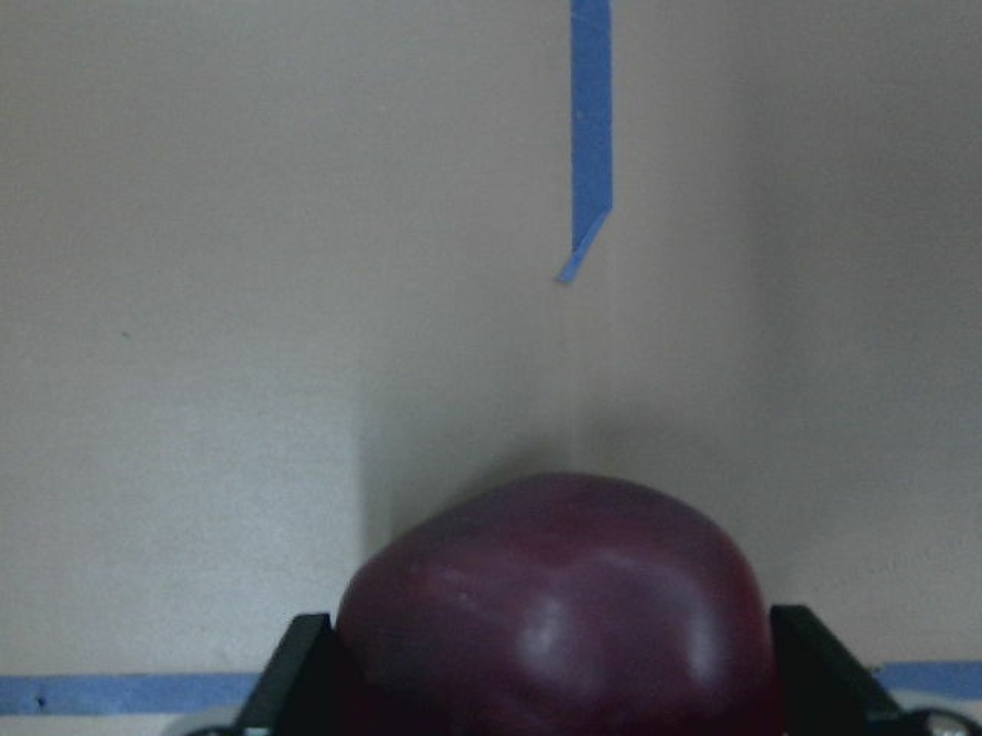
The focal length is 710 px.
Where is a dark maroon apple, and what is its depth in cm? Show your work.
Position in the image: (568, 604)
Endpoints: (341, 604), (763, 604)
Span in the image = 763 − 341 = 422 px
Actual span ≈ 8.9 cm
Depth = focal length × actual span / span in the image = 710 × 8.9 / 422 = 15.0 cm
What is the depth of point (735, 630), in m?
0.138
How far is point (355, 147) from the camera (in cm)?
17.4
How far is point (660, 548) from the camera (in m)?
0.143
